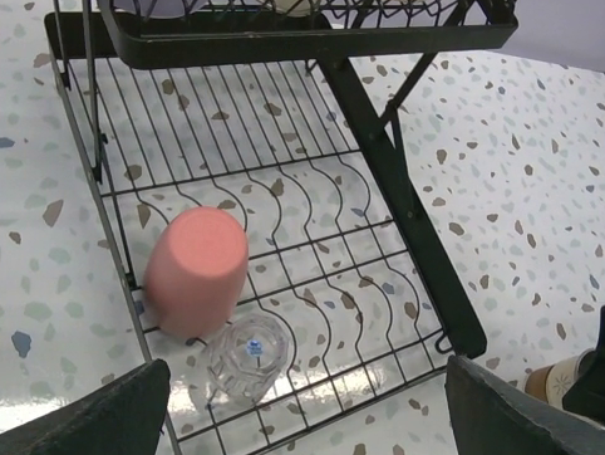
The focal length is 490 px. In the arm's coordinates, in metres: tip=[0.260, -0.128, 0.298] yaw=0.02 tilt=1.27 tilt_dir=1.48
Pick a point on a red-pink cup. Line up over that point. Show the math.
Red-pink cup: at (195, 274)
Spot straight below the gripper: (202, 447)
Error right in the image ≈ -0.028 m
Error up in the image ≈ 0.094 m
Image right, in the arm's axes = (cos(yaw), sin(yaw)) = (cos(0.02), sin(0.02)) = (1.000, 0.020)
Image up, in the arm's axes = (-sin(yaw), cos(yaw)) = (-0.020, 1.000)
Move = error right * image right + error up * image up = -0.028 * (1.000, 0.020) + 0.094 * (-0.020, 1.000) = (-0.030, 0.093) m
Goal = tip + move = (0.260, -0.128) + (-0.030, 0.093) = (0.230, -0.035) m
Distance to move = sqrt((-0.030)^2 + 0.093^2) = 0.098 m
Already lined up (within 0.02 m)? 0.098 >= 0.02, so no
